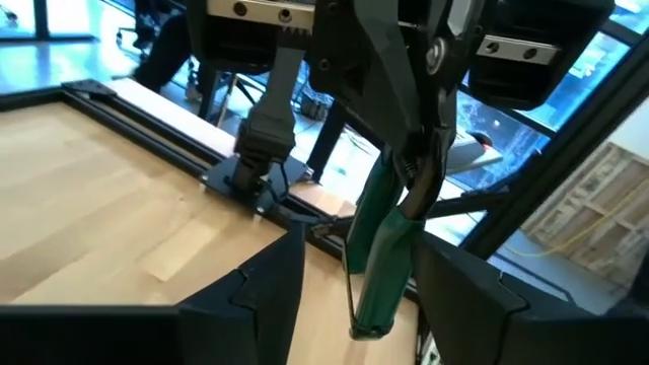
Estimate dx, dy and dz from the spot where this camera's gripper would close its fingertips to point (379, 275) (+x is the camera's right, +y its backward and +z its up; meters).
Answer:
(0.009, -0.010, -0.014)

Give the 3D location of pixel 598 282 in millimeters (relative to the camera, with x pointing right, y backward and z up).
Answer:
(2421, -2898, -863)

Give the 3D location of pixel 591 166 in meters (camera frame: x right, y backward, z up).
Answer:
(2.192, -2.694, 0.158)

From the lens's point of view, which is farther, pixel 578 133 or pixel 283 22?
pixel 578 133

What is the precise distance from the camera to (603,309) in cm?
255.4

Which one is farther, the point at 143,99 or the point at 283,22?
the point at 143,99

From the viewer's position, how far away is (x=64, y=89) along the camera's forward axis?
1.889 feet

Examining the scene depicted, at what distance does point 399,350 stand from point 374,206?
0.393 metres

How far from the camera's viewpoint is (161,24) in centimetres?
241.9

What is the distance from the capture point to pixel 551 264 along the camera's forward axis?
282.0 cm

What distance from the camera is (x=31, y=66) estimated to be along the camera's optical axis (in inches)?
82.80

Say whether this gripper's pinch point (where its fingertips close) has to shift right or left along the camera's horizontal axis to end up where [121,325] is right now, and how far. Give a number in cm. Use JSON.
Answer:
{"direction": "left", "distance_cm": 3.3}

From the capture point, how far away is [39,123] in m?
0.512

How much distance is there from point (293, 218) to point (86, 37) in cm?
319.4

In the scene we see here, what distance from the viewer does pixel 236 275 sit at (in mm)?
71

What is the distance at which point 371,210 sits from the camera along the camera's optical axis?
13.7 centimetres

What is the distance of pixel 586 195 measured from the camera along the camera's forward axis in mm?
2775

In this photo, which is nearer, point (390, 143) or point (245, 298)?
point (245, 298)

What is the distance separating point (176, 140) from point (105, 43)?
296.4 cm

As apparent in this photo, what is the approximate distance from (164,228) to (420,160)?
43.9 cm

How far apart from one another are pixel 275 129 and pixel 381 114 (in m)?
0.395

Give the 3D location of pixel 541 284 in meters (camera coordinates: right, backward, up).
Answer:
(1.638, -2.495, -0.757)

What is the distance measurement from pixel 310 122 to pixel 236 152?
264.4 cm

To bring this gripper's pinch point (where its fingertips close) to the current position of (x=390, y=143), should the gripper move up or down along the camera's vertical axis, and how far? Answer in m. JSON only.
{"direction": "up", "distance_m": 0.033}

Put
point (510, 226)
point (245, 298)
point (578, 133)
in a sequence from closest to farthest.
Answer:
1. point (245, 298)
2. point (578, 133)
3. point (510, 226)

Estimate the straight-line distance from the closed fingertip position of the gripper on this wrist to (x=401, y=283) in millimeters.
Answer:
27

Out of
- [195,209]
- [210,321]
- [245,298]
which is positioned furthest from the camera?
[195,209]
